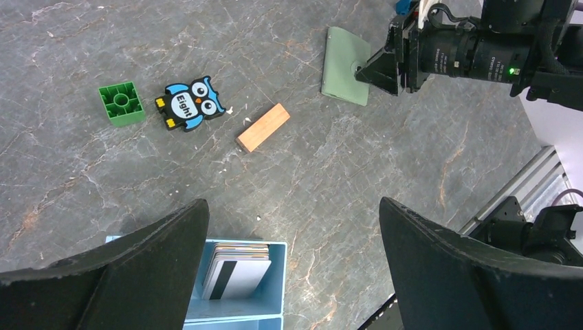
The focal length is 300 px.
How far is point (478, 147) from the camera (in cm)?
57.0
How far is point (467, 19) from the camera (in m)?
0.319
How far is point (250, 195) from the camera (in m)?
0.377
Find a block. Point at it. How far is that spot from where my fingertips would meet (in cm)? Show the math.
Where the fingertips would meet: at (292, 203), depth ≈ 14.9 cm
Block: at (276, 117), depth ≈ 38.7 cm
Forward = object depth − fingertip depth = 38.7 − 14.9 = 23.8 cm
Right of the fingertips ≈ -2.4 cm
Down from the fingertips ≈ -8.2 cm
Distance = √(forward² + right² + down²) = √(23.8² + (-2.4)² + (-8.2)²) = 25.3 cm
